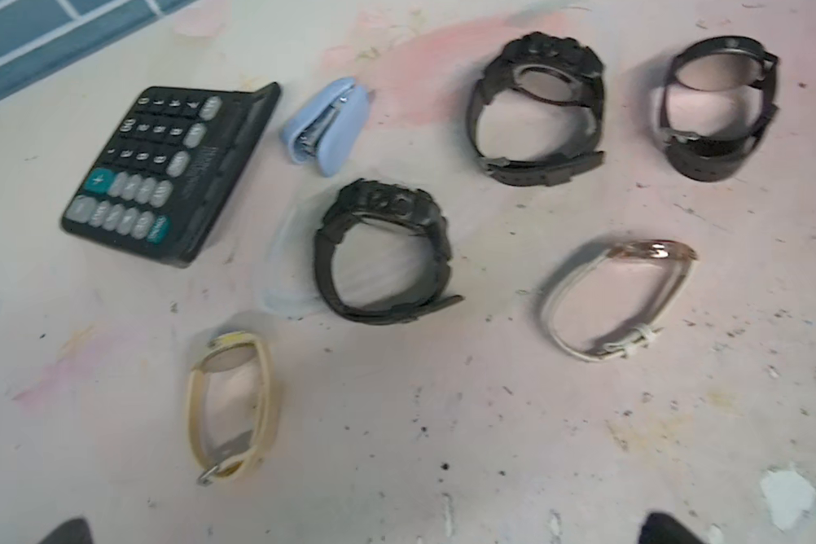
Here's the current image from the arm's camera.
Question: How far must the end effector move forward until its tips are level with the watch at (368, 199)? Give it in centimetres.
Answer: about 19.0 centimeters

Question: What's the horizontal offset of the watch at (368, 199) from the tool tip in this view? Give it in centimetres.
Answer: 0.2 centimeters right

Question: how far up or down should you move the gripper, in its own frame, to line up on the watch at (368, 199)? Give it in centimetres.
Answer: 3.3 centimeters down

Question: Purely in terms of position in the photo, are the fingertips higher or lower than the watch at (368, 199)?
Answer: lower

